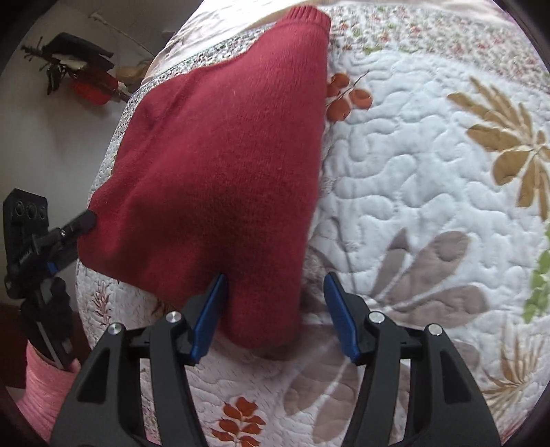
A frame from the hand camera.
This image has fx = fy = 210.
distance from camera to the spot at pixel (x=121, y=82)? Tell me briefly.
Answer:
Maybe 125.5 cm.
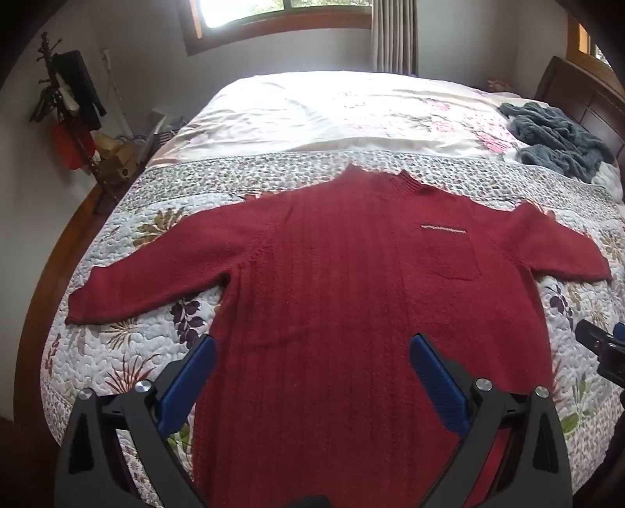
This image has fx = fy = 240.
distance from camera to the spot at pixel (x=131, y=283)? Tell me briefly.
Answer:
Maybe 31.9 cm.
